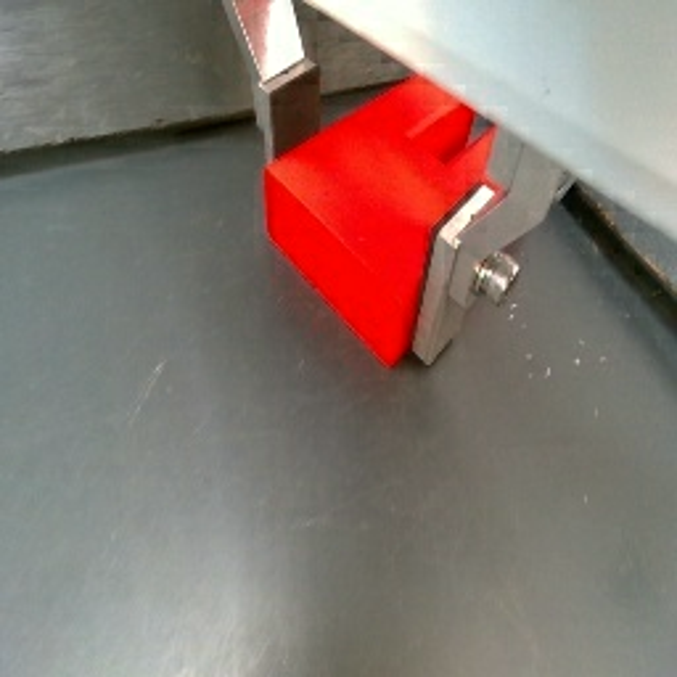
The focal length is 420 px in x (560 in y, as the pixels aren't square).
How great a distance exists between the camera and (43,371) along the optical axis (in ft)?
0.408

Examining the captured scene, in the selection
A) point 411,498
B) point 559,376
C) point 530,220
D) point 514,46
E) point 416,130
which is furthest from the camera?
point 416,130

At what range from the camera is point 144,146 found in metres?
0.179

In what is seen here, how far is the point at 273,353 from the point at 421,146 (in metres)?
0.080

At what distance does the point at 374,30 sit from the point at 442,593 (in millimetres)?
100

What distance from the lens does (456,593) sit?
10.4 centimetres

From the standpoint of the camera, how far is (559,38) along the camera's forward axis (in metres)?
0.060

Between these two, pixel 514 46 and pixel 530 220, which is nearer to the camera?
pixel 514 46

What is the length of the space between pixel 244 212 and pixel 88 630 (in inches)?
4.51

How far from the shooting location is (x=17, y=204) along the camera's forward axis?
157mm

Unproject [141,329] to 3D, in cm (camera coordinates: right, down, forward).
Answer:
(-6.2, -0.3, 13.4)

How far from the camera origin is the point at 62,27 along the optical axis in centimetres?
15.9

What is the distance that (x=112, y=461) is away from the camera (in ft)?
0.371

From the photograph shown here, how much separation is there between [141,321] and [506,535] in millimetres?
121

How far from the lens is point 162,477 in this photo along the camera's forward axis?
0.368ft

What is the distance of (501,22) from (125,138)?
160 millimetres

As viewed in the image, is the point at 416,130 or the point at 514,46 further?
the point at 416,130

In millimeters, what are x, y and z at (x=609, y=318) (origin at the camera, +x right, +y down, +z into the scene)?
(104, -6, 152)

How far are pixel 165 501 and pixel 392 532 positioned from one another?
6.1 cm

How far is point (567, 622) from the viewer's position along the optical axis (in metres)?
0.103

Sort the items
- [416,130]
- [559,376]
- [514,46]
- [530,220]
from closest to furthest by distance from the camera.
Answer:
1. [514,46]
2. [530,220]
3. [559,376]
4. [416,130]

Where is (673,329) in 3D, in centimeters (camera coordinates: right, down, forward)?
(12.7, -0.3, 15.2)

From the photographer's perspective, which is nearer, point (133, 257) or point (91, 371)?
point (91, 371)
